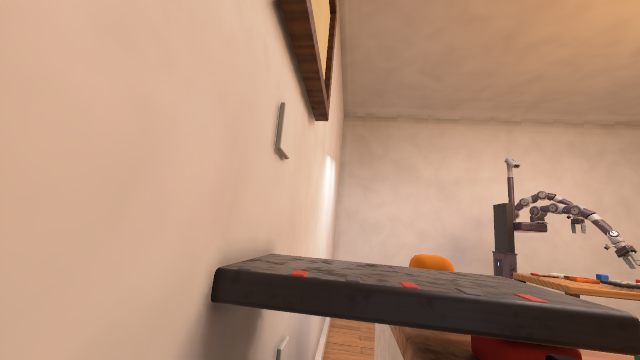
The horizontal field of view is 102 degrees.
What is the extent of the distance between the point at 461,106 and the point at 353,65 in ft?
5.387

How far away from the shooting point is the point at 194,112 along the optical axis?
311 millimetres

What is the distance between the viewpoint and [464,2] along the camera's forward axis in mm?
1942

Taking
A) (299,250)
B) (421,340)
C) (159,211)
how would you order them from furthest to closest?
(299,250), (421,340), (159,211)

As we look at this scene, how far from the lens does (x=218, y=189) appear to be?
378 mm

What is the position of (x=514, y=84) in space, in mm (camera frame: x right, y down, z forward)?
(2122, -1042, 2865)

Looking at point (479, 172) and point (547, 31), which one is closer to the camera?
point (547, 31)

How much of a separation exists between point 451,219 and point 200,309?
3.732m

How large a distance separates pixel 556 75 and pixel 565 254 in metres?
2.205

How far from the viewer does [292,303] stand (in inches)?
14.21

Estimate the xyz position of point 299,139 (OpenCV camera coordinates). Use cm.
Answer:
(-7.1, -14.0, 90.9)

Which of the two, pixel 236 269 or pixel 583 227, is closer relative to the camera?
pixel 236 269

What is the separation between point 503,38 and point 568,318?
268.4 cm

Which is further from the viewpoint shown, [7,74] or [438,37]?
[438,37]

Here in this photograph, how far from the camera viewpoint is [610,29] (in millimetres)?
2065

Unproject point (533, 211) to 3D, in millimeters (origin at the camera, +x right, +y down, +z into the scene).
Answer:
(1965, 290, 2416)

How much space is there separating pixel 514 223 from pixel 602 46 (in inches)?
65.84

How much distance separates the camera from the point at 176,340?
0.304 meters

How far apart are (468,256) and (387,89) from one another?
2.380 metres

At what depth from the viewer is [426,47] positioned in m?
2.428

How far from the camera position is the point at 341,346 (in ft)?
7.413

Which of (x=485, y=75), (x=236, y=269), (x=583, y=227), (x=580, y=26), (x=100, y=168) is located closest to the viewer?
(x=100, y=168)

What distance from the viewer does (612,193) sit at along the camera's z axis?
337.9cm
